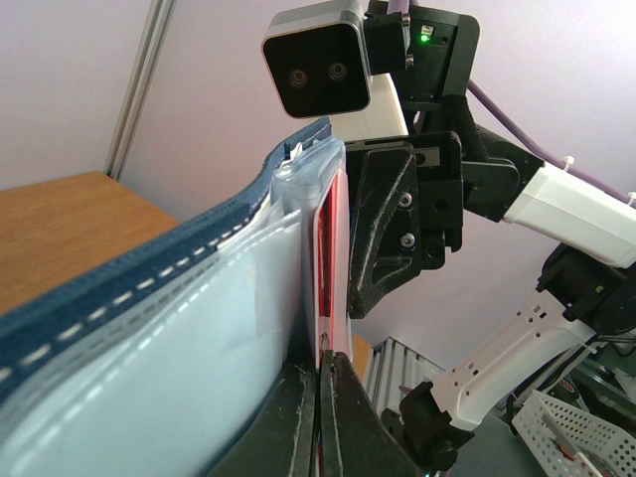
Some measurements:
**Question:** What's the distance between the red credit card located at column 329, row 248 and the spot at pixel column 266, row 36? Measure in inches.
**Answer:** 4.1 inches.

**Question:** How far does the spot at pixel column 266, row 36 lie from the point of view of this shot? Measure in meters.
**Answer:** 0.161 meters.

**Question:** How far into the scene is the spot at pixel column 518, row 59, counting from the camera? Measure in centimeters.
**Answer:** 61.8 centimeters.

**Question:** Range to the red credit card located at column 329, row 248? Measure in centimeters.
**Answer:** 11.0 centimeters.

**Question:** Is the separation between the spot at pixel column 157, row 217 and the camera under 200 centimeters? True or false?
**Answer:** True.

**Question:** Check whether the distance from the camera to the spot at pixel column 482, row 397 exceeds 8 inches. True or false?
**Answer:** True.

